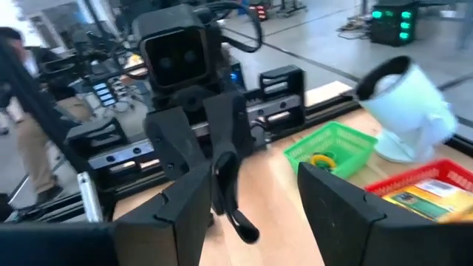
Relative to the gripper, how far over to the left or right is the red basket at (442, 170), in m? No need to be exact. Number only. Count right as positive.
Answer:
+0.33
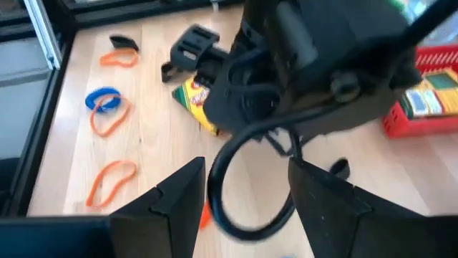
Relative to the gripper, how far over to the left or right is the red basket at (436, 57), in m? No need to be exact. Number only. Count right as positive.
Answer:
+0.28
